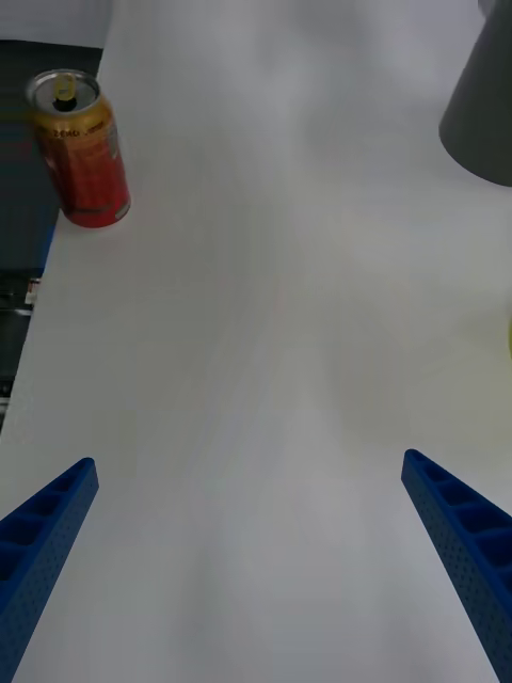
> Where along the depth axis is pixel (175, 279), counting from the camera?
Around 15.7 in.
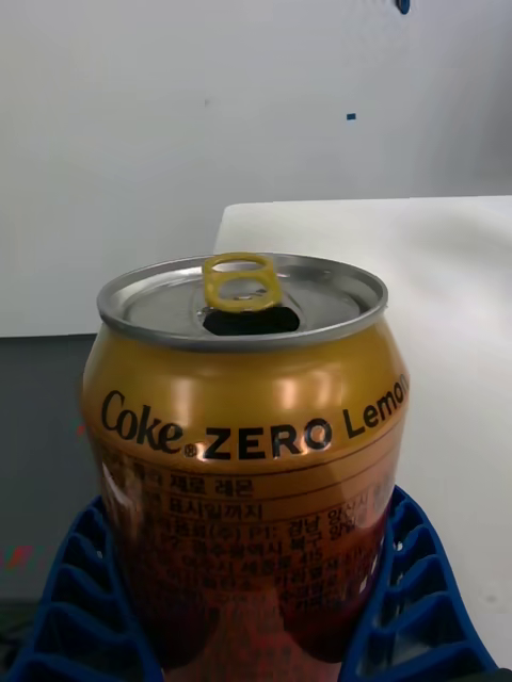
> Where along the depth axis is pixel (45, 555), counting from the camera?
Around 43.9 in.
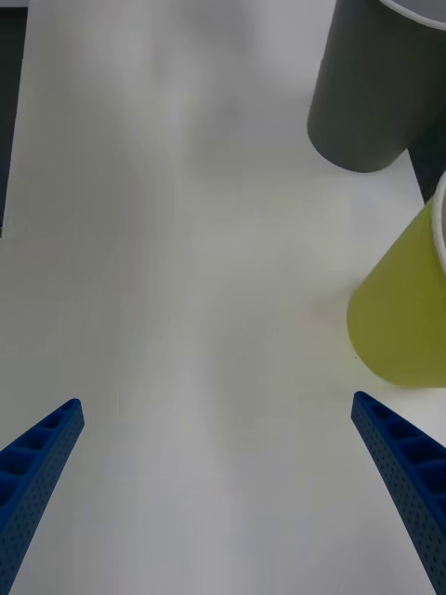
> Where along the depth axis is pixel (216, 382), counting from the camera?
Around 17.8 in.
